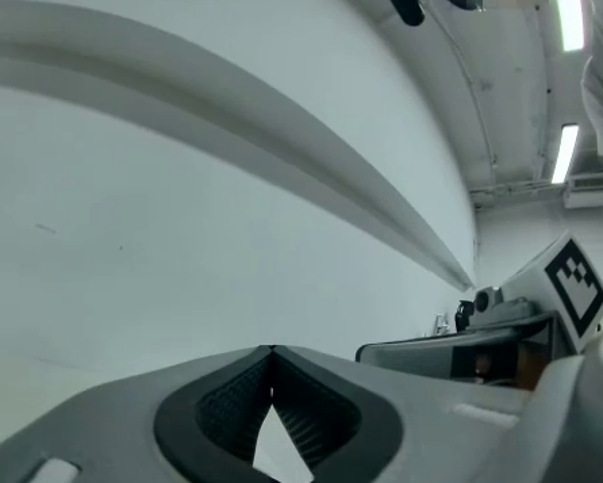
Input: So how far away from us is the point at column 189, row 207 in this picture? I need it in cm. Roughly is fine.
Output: roughly 43 cm
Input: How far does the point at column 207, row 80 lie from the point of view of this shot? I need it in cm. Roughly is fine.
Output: roughly 39 cm
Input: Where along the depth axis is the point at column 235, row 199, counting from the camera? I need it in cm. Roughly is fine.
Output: roughly 51 cm
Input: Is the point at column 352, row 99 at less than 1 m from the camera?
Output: yes
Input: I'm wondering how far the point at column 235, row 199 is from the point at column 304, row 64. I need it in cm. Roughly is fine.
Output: roughly 46 cm
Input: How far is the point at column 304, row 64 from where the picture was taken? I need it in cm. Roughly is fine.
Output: roughly 51 cm
